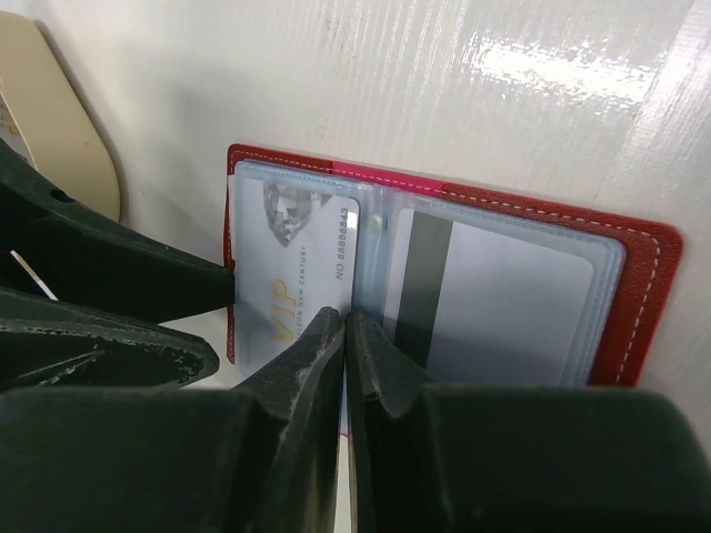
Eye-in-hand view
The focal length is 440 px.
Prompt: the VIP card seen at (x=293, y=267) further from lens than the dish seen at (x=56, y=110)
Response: no

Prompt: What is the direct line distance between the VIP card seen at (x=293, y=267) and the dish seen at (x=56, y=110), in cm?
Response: 20.1cm

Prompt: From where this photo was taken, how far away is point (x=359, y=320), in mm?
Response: 126mm

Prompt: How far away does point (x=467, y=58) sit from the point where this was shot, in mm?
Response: 116mm

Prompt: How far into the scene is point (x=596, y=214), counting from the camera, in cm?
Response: 10.1cm

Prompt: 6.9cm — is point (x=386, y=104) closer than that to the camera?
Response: no

